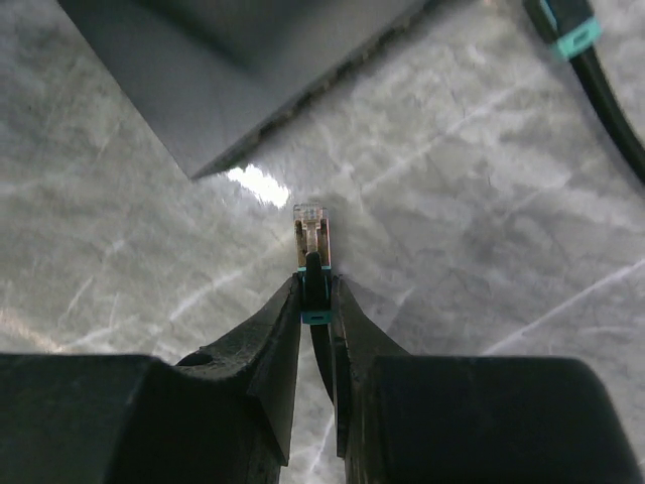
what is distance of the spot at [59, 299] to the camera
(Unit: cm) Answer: Roughly 17.1 cm.
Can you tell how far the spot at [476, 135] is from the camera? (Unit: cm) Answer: It's about 13.3 cm away.
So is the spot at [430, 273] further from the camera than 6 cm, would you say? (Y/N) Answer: Y
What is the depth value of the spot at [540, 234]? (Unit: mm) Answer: Its depth is about 139 mm.
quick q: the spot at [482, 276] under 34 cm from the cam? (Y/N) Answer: Y
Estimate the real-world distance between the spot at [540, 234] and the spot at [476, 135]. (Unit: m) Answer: approx 0.042 m
